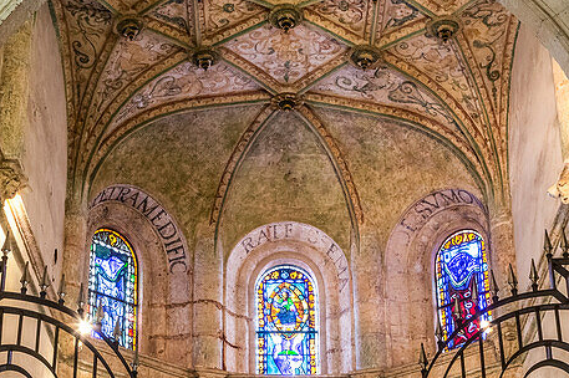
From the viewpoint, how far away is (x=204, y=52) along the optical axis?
600 inches

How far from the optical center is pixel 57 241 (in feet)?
47.2

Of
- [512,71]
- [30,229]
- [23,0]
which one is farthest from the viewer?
[512,71]

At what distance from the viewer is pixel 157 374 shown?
15.2 meters

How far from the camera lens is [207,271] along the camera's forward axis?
53.9 ft

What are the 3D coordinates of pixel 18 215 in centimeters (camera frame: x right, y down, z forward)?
(-233, 23, 1170)

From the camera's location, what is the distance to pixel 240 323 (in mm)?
16620

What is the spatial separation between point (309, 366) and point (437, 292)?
5.92 feet

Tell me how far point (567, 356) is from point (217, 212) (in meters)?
6.33

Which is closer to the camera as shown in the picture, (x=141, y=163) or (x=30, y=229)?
(x=30, y=229)

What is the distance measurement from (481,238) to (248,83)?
3.38m

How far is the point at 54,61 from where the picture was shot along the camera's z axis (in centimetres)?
1416

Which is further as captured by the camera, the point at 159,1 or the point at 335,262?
the point at 335,262

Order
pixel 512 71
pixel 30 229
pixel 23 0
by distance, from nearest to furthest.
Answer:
pixel 23 0, pixel 30 229, pixel 512 71

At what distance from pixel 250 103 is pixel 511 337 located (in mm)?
4338

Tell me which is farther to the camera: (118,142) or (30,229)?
(118,142)

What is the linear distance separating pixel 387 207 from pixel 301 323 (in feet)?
5.95

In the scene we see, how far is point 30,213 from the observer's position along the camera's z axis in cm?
1238

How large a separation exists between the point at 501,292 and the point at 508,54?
264 centimetres

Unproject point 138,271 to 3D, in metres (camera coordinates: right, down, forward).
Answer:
(-1.79, 1.02, 16.51)

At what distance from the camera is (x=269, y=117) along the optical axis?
1657 centimetres

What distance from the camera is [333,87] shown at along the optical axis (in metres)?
16.1

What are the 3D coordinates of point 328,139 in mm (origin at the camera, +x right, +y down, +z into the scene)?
(535, -605, 16676)
